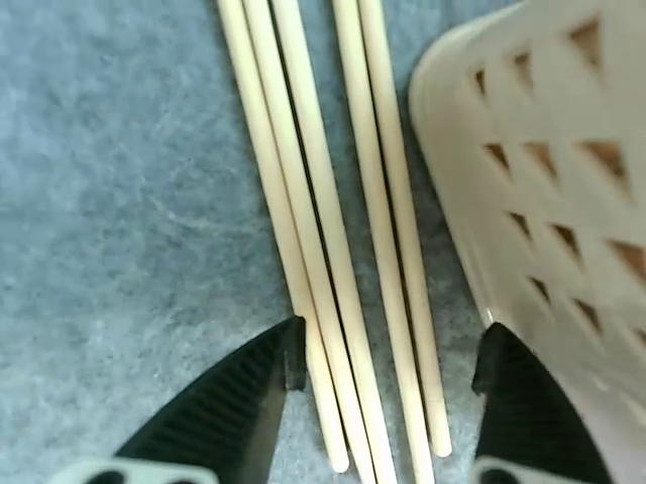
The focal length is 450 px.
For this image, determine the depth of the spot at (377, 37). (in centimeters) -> 11.4 centimeters.
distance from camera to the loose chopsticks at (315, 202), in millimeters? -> It's 123 millimeters away.
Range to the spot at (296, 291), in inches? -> About 4.8 inches.
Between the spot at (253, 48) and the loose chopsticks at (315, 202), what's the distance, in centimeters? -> Around 4.1 centimeters.
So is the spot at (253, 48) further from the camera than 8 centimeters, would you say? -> Yes
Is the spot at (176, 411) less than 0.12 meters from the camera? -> Yes
